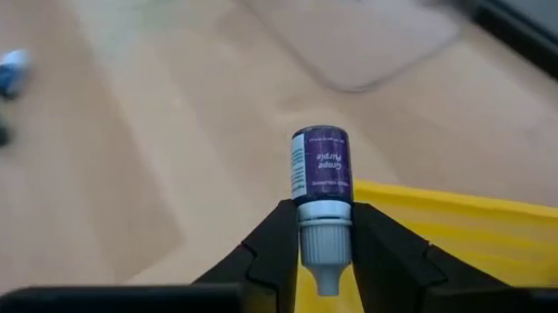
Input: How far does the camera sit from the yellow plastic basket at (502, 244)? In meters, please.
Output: The camera is 0.177 meters from the yellow plastic basket at (502, 244).
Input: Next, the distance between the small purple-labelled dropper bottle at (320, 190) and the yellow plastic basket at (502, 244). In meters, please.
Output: It comes to 0.138 meters.
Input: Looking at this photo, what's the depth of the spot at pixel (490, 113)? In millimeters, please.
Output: It's about 255 millimeters away.
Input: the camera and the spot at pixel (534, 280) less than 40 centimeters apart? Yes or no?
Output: Yes
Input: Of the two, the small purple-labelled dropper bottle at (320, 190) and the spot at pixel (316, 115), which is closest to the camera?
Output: That would be the small purple-labelled dropper bottle at (320, 190).
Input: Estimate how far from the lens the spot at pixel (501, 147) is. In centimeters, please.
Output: It's about 24.0 centimeters away.
